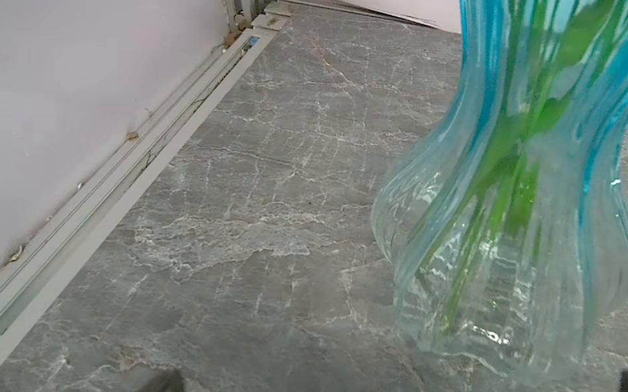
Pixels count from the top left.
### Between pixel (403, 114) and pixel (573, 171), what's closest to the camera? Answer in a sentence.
That's pixel (573, 171).

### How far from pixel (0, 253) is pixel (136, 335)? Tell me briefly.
Roughly 13.4 cm.

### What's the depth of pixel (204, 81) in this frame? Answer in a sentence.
I'd estimate 36.9 cm.

